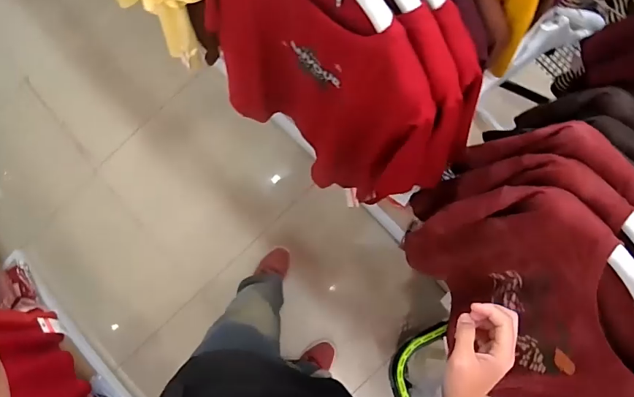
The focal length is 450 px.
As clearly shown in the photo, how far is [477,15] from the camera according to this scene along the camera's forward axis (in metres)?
0.533

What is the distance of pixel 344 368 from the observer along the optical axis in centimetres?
141.4

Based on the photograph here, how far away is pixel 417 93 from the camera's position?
515mm

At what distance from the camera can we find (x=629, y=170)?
45.5 cm

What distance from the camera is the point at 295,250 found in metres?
1.587

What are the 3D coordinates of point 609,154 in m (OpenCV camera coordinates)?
(0.356, -0.057, 0.463)

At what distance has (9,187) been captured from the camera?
1.608 meters

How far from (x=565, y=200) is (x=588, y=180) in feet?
0.131

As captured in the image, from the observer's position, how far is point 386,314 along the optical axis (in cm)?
149.1

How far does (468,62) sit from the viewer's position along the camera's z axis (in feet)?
1.750

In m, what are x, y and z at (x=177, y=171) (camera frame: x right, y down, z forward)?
(-0.499, -0.100, 1.578)

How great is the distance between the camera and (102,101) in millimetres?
1563

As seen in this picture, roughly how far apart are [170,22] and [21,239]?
1.188 meters

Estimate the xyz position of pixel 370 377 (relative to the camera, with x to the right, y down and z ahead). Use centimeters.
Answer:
(18.4, 57.1, 137.3)

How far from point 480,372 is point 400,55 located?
0.360m
